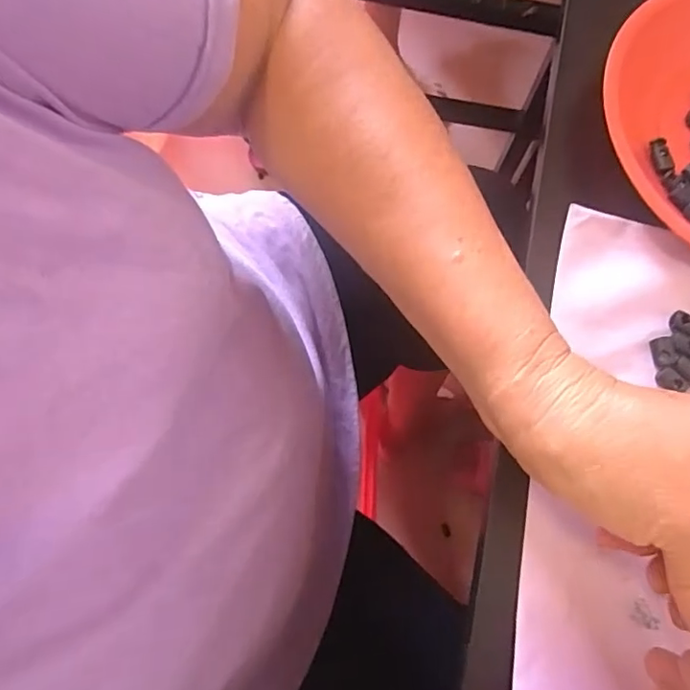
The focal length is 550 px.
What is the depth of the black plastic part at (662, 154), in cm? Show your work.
Endpoints: (653, 139), (666, 174)
Real size ≈ 2.2 cm
Size in the image = sqrt((666 - 653)^2 + (174 - 139)^2) = 37 px
Distance from the camera = focal length * real size / size in the image = 550 * 2.2 / 37 = 32.7 cm
